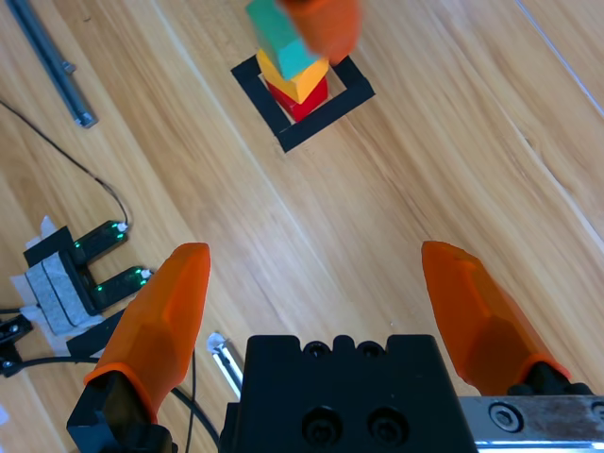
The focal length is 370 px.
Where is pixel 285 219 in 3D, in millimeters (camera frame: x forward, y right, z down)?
(353, -16, -14)

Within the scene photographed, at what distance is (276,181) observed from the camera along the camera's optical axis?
14.00 inches

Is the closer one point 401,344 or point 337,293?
point 401,344

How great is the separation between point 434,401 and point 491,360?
4.5 cm

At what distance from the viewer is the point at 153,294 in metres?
0.106

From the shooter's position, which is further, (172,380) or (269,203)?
(269,203)

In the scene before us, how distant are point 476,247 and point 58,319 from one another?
1.305 feet

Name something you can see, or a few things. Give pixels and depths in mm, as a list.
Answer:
- metal rod (48, 61): 370 mm

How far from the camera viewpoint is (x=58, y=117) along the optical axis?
0.382 m

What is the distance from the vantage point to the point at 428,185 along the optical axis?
341 millimetres

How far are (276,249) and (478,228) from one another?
0.186m

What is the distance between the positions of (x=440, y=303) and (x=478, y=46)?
0.311 m

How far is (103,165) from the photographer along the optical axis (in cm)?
37.5

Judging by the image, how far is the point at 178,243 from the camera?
0.363m

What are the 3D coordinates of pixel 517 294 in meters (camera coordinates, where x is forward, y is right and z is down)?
(0.328, 0.193, 0.054)

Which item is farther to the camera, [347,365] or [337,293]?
[337,293]

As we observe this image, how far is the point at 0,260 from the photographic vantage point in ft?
1.253

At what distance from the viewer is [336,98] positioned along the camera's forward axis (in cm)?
35.3
